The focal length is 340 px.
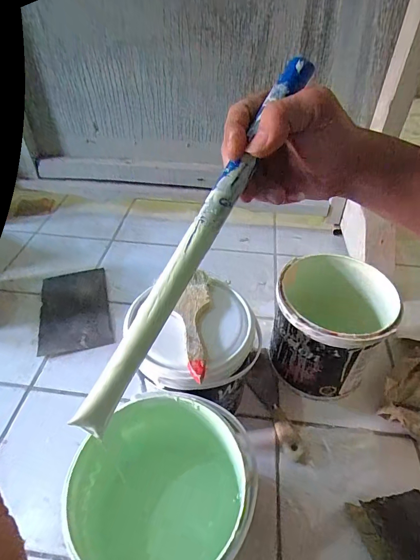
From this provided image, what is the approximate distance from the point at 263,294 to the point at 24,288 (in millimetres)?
544

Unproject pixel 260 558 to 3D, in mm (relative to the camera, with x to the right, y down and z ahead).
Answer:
(65, 358, 437)

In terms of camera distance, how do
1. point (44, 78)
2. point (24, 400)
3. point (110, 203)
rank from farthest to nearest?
1. point (110, 203)
2. point (44, 78)
3. point (24, 400)

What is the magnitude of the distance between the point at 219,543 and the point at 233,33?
2.805ft

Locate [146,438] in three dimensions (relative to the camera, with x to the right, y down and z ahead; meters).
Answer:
(-0.083, 0.208, 0.447)

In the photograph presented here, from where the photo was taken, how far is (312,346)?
50.6 cm

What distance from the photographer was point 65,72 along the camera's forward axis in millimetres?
776

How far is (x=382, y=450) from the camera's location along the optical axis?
518 mm

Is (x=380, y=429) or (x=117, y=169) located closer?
(x=380, y=429)

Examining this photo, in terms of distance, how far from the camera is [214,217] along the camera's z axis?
23.8cm

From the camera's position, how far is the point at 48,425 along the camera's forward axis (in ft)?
1.83

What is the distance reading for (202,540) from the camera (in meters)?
0.43

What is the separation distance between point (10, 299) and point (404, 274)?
36.77 inches

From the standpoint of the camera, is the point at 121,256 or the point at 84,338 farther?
the point at 121,256

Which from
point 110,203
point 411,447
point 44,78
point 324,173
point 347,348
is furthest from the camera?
point 110,203

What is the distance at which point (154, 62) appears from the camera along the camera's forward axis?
732 mm

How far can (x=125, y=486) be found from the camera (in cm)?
41.9

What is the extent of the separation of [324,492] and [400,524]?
9.6 centimetres

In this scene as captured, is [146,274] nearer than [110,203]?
Yes

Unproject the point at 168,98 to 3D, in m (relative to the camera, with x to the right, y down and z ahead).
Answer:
(-0.095, -0.415, 0.781)

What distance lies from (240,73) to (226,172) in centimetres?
58.6

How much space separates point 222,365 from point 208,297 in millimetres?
100

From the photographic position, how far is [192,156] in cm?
86.5
